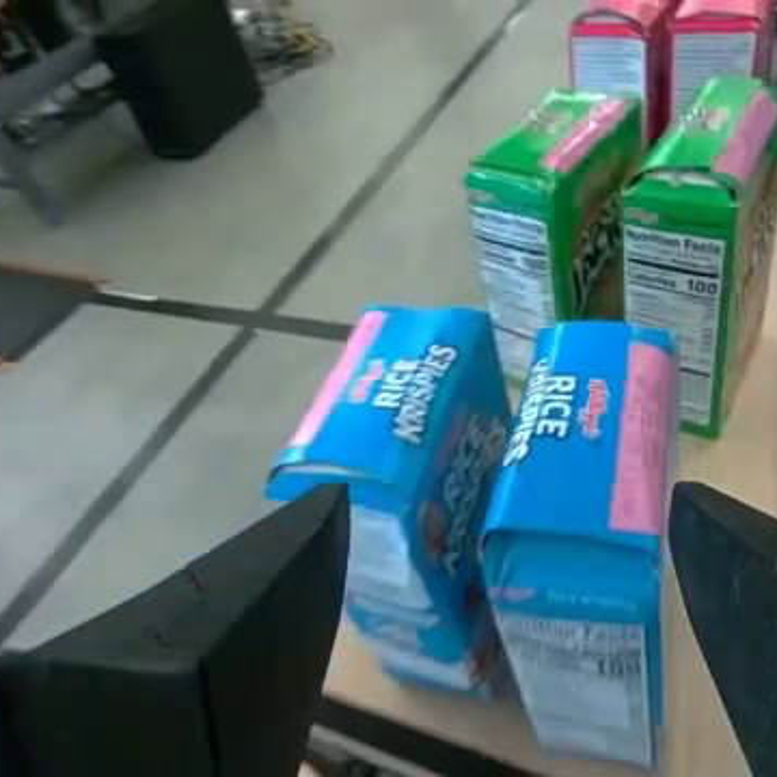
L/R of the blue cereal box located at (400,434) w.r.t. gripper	Left
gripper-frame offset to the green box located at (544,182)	Right by 2.2 cm, up by 4.1 cm and forward by 16.8 cm
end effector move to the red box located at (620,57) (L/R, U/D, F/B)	Right by 6.9 cm, up by 9.4 cm and forward by 27.7 cm
